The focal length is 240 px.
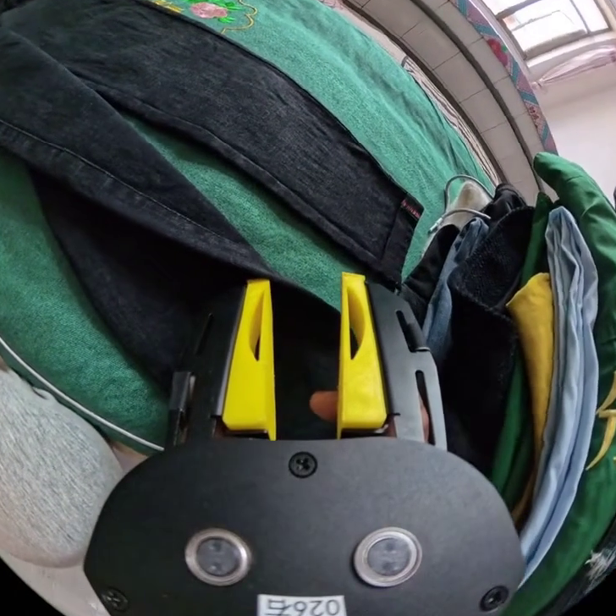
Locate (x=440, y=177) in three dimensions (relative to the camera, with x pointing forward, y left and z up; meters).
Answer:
(0.485, -0.333, 0.321)

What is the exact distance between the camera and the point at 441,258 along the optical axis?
37.7cm

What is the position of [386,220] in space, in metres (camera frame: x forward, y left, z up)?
(0.363, -0.129, 0.143)

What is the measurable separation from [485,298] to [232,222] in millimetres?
307

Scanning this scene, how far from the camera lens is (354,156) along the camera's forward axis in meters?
0.33

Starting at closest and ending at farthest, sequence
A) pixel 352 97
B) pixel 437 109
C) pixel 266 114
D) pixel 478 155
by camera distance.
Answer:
1. pixel 266 114
2. pixel 352 97
3. pixel 437 109
4. pixel 478 155

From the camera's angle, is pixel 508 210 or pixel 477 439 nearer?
pixel 477 439

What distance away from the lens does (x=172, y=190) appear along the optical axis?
19.0 centimetres

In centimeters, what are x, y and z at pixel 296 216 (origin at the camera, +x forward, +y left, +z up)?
(27.9, 1.5, 11.2)

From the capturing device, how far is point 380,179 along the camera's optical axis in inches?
14.15

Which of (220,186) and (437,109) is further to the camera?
(437,109)

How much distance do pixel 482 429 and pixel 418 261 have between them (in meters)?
0.31

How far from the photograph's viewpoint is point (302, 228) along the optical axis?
0.28 m

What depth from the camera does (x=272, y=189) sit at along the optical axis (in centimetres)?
25.6

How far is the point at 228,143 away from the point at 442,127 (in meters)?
0.68

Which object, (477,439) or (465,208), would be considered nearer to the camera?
(477,439)

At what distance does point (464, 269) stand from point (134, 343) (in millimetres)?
364

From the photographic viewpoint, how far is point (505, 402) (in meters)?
0.18

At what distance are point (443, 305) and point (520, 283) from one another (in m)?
0.12

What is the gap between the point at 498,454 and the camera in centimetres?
16.1

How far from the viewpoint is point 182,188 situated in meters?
0.20

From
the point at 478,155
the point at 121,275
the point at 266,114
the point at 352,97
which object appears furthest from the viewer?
the point at 478,155

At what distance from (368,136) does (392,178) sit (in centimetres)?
9.5
